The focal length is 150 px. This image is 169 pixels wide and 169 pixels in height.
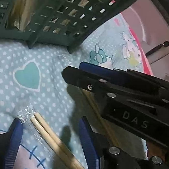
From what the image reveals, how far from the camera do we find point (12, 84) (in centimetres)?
11.2

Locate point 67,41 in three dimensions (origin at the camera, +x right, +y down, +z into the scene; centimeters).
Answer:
(-1.8, -5.1, 17.2)

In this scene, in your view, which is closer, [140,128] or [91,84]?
[140,128]

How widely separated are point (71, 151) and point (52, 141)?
2.4 centimetres

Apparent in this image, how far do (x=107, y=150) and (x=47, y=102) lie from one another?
7.2 cm

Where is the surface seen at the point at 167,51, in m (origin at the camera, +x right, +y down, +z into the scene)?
(0.304, -0.114, 0.465)

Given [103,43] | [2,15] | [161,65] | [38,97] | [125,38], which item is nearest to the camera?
[2,15]

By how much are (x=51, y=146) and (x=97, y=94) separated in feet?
0.19

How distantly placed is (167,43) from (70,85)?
18.10 inches

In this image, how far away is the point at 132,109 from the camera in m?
0.09

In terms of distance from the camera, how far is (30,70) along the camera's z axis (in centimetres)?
13.1

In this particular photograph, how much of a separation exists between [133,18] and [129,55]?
324 mm

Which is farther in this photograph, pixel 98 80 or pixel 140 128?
pixel 98 80

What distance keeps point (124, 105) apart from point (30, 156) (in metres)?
0.08

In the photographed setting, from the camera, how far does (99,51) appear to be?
0.23 metres

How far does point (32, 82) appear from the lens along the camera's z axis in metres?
0.13

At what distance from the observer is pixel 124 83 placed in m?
0.17

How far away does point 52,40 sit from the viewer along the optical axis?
0.16 meters

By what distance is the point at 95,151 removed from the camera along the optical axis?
0.266ft

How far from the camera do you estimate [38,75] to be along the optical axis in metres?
0.14

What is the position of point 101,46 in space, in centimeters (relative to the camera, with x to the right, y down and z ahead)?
(3.0, -6.2, 24.2)

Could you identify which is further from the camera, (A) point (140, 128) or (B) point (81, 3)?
(B) point (81, 3)

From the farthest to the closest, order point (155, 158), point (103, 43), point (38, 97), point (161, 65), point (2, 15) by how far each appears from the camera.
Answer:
point (161, 65), point (103, 43), point (38, 97), point (2, 15), point (155, 158)
